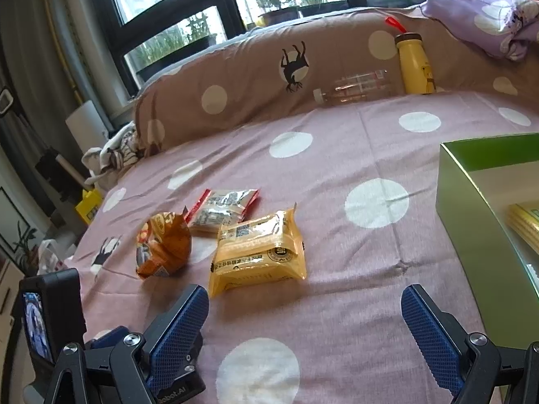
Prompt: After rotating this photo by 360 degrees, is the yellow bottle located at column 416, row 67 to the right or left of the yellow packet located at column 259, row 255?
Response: right

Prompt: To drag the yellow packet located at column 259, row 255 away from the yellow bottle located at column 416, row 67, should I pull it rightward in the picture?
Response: no

